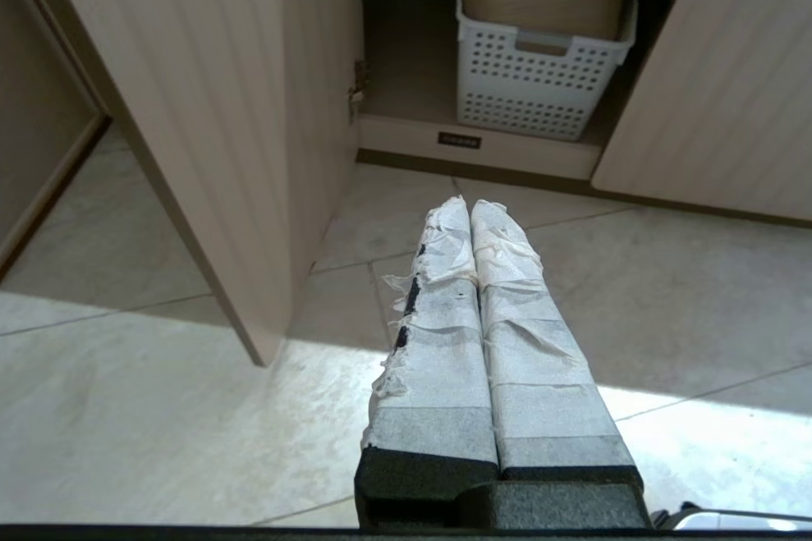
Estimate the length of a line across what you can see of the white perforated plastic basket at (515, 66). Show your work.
Actual span ≈ 23.6 cm
Edges: (458, 67), (618, 66)
Apparent span = √((618 − 458)² + (67 − 66)²) = 160 px
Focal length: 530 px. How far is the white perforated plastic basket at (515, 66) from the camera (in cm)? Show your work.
Depth = focal length × actual span / apparent span = 530 × 23.6 / 160 = 78.2 cm
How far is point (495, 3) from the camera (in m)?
0.74
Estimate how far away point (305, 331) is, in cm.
77.5
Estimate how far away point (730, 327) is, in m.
0.81
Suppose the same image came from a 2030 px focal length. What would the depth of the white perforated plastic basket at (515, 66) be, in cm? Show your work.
Depth = focal length × actual span / apparent span = 2030 × 23.6 / 160 = 299.4 cm
